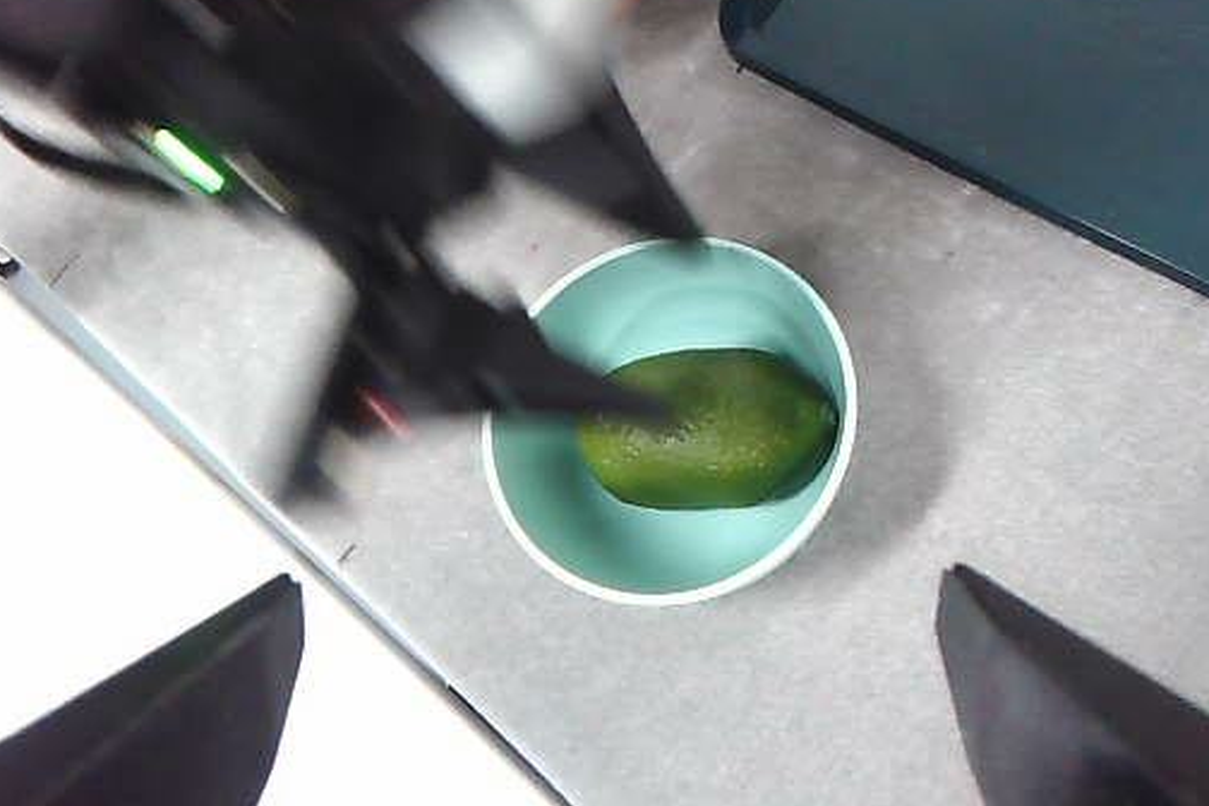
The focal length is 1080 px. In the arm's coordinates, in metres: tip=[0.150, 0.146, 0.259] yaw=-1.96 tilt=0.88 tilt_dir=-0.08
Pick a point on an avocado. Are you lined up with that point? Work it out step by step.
Avocado: pixel (749, 437)
Going straight down, the gripper lands at: (896, 775)
Offset right in the picture ≈ -0.027 m
Offset up in the picture ≈ 0.093 m
Picture right, in the arm's axes = (cos(yaw), sin(yaw)) = (cos(-1.96), sin(-1.96)) = (-0.379, -0.925)
Picture up, in the arm's axes = (-sin(yaw), cos(yaw)) = (0.925, -0.379)
Move = offset right · picture right + offset up · picture up = -0.027 · (-0.379, -0.925) + 0.093 · (0.925, -0.379) = (0.096, -0.010) m
Target = tip + move = (0.150, 0.146) + (0.096, -0.010) = (0.246, 0.136) m
Distance to move = √(0.096² + (-0.010)²) = 0.097 m
Lined up (within 0.02 m)? 0.097 ≥ 0.02, so no
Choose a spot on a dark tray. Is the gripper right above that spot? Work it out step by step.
Dark tray: pixel (1095, 1)
Going straight down, the gripper lands at: (896, 775)
Offset right in the picture ≈ 0.100 m
Offset up in the picture ≈ 0.262 m
Picture right, in the arm's axes = (cos(yaw), sin(yaw)) = (cos(-1.96), sin(-1.96)) = (-0.379, -0.925)
Picture up, in the arm's axes = (-sin(yaw), cos(yaw)) = (0.925, -0.379)
Move = offset right · picture right + offset up · picture up = 0.100 · (-0.379, -0.925) + 0.262 · (0.925, -0.379) = (0.204, -0.192) m
Target = tip + move = (0.150, 0.146) + (0.204, -0.192) = (0.354, -0.046) m
Distance to move = √(0.204² + (-0.192)²) = 0.280 m
Lined up (within 0.02 m)? 0.280 ≥ 0.02, so no
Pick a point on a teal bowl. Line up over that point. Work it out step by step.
Teal bowl: pixel (653, 298)
Going straight down, the gripper lands at: (896, 775)
Offset right in the picture ≈ -0.061 m
Offset up in the picture ≈ 0.152 m
Picture right, in the arm's axes = (cos(yaw), sin(yaw)) = (cos(-1.96), sin(-1.96)) = (-0.379, -0.925)
Picture up, in the arm's axes = (-sin(yaw), cos(yaw)) = (0.925, -0.379)
Move = offset right · picture right + offset up · picture up = -0.061 · (-0.379, -0.925) + 0.152 · (0.925, -0.379) = (0.164, -0.001) m
Target = tip + move = (0.150, 0.146) + (0.164, -0.001) = (0.314, 0.145) m
Distance to move = √(0.164² + (-0.001)²) = 0.164 m
Already lined up (within 0.02 m)? 0.164 ≥ 0.02, so no
